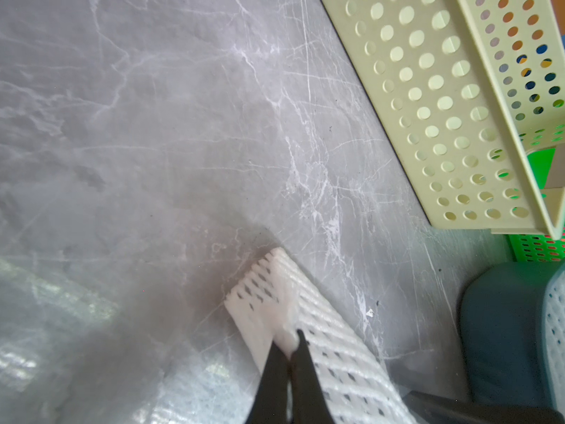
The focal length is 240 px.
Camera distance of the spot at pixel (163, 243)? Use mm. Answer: 118
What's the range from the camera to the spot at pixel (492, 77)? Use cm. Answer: 13.1
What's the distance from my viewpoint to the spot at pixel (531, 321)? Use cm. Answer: 18.4
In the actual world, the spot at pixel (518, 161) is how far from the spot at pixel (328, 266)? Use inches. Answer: 5.3
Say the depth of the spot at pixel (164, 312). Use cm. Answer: 11.6
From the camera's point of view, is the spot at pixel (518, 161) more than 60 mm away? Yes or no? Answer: Yes
